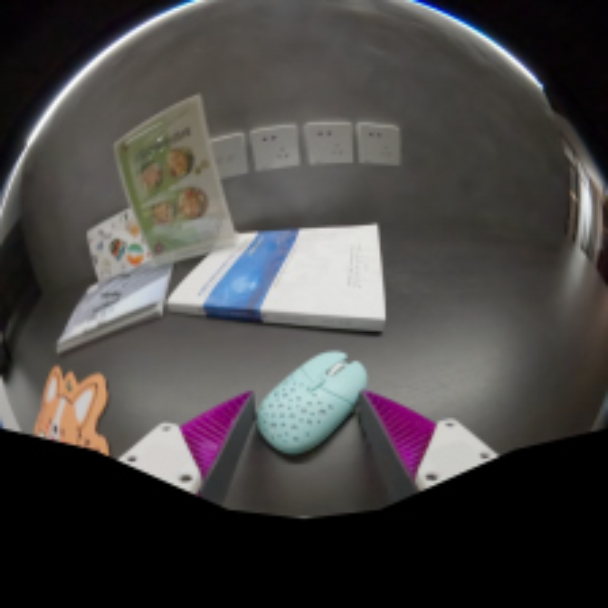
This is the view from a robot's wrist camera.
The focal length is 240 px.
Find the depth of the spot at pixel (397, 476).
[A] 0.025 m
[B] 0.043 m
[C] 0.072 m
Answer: C
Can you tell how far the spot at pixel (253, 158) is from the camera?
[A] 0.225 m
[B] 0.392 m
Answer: B
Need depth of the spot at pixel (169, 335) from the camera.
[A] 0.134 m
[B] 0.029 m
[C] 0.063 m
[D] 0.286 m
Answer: D
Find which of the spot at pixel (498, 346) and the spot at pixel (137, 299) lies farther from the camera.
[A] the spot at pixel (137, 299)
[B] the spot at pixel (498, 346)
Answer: A
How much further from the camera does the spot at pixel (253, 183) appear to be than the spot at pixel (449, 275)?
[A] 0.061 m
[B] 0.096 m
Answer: B
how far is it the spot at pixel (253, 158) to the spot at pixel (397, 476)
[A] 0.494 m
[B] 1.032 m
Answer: A
